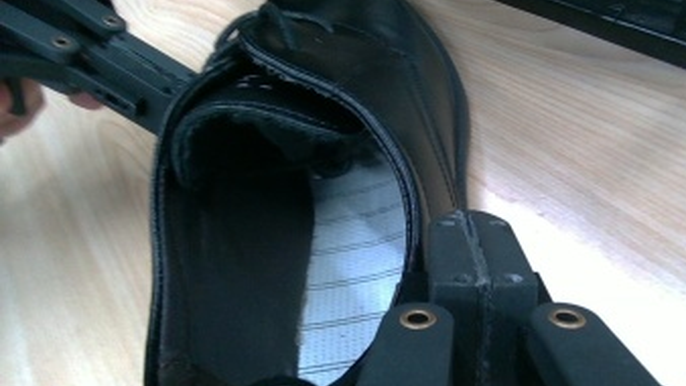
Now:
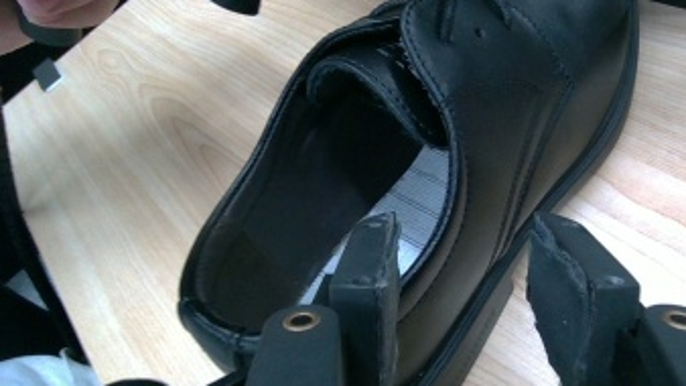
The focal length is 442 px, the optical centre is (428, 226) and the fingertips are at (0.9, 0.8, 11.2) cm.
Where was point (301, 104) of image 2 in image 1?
[177, 198]
